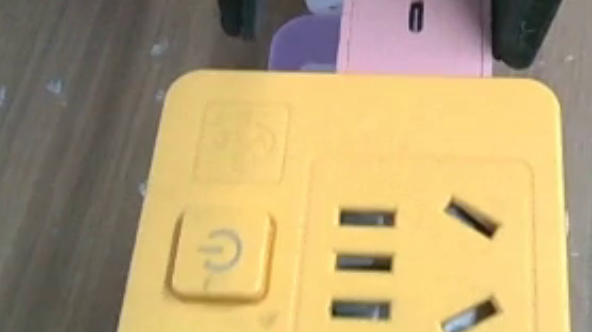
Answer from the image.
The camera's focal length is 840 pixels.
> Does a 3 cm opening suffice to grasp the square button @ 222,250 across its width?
Yes
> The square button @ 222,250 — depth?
11.0 cm
